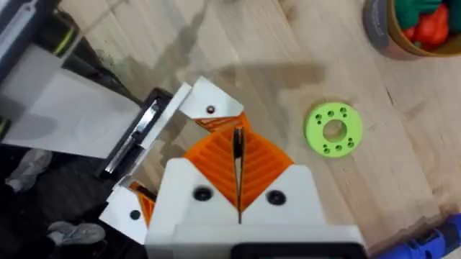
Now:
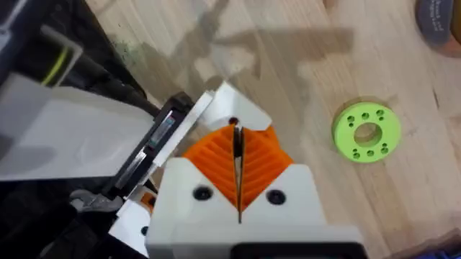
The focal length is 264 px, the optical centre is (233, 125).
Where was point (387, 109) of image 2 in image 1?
[349, 107]
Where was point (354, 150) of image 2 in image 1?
[324, 146]
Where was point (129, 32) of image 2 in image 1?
[115, 47]
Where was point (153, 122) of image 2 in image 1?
[139, 109]
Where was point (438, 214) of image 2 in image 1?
[405, 203]
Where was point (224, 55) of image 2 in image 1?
[202, 65]
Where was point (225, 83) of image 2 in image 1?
[201, 76]
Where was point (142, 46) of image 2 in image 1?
[127, 59]
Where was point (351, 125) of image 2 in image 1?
[319, 123]
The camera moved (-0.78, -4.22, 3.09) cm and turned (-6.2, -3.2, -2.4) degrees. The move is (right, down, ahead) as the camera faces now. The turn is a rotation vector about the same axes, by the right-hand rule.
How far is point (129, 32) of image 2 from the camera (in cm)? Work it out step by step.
In image 1: (115, 47)
Lens distortion: small
Corrected for the turn = (115, 47) rotated by (6.2, 3.2, 2.4) degrees = (132, 12)
Parallax in y = 12 − 32 = -20 px
Pixels from centre = 12 − 125 = -113 px
Depth = (focal length × move down − pixels from centre × move ahead) ÷ parallax = (264 × (-4.22) − (-113) × 3.09) ÷ (-20) = (-1114.08 − (-349.17)) ÷ (-20) = -764.91 ÷ (-20) = 38.2 cm
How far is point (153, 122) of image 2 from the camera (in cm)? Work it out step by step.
In image 1: (139, 109)
Lens distortion: small
Corrected for the turn = (139, 109) rotated by (6.2, 3.2, 2.4) degrees = (156, 77)
Parallax in y = 77 − 122 = -45 px
Pixels from centre = 77 − 125 = -48 px
Depth = (focal length × move down − pixels from centre × move ahead) ÷ parallax = (264 × (-4.22) − (-48) × 3.09) ÷ (-45) = (-1114.08 − (-148.32)) ÷ (-45) = -965.76 ÷ (-45) = 21.5 cm
